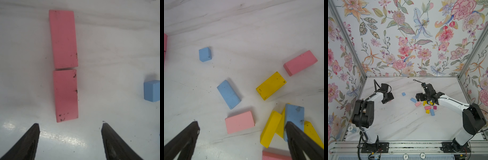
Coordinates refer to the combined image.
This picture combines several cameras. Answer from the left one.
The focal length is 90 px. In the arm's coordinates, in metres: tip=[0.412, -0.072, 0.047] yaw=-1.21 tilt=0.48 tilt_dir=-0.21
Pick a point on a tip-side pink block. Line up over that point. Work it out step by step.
Tip-side pink block: at (66, 95)
Spot straight below the gripper: (67, 120)
Gap right in the picture ≈ -0.002 m
Gap up in the picture ≈ 0.029 m
Picture right, in the arm's axes = (cos(yaw), sin(yaw)) = (cos(-1.21), sin(-1.21)) = (0.353, -0.936)
Picture up, in the arm's axes = (-sin(yaw), cos(yaw)) = (0.936, 0.353)
Move = gap right × picture right + gap up × picture up = -0.002 × (0.353, -0.936) + 0.029 × (0.936, 0.353) = (0.026, 0.012) m
Goal = tip + move = (0.412, -0.072) + (0.026, 0.012) = (0.438, -0.060) m
Length of the move = √(0.026² + 0.012²) = 0.029 m
Lined up already (within 0.02 m)? 0.029 ≥ 0.02, so no
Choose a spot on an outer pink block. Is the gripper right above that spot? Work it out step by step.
Outer pink block: at (63, 38)
Spot straight below the gripper: (67, 120)
Gap right in the picture ≈ -0.005 m
Gap up in the picture ≈ 0.091 m
Picture right, in the arm's axes = (cos(yaw), sin(yaw)) = (cos(-1.21), sin(-1.21)) = (0.353, -0.936)
Picture up, in the arm's axes = (-sin(yaw), cos(yaw)) = (0.936, 0.353)
Move = gap right × picture right + gap up × picture up = -0.005 × (0.353, -0.936) + 0.091 × (0.936, 0.353) = (0.083, 0.037) m
Goal = tip + move = (0.412, -0.072) + (0.083, 0.037) = (0.495, -0.035) m
Length of the move = √(0.083² + 0.037²) = 0.091 m
Lined up (within 0.02 m)? 0.091 ≥ 0.02, so no
